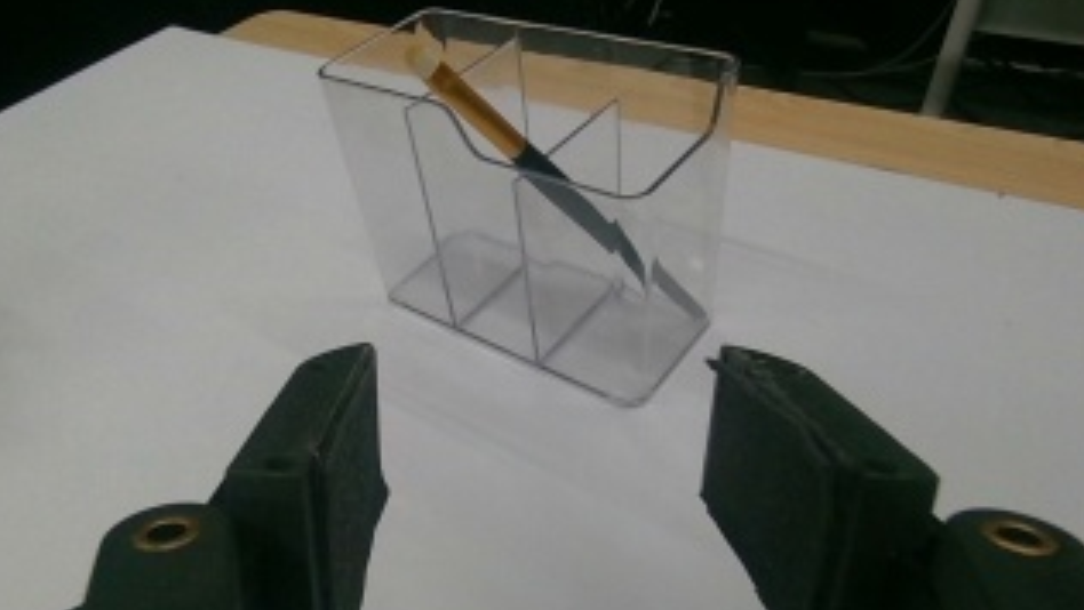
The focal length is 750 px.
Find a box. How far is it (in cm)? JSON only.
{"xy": [550, 255], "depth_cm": 23.5}
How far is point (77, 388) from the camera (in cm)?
31.4
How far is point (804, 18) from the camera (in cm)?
169.2
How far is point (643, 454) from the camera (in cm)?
25.1
